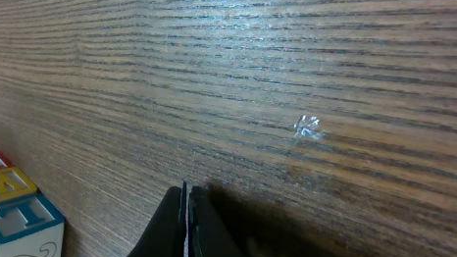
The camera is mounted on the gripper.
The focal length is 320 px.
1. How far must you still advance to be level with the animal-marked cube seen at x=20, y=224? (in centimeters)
around 3.2 centimeters
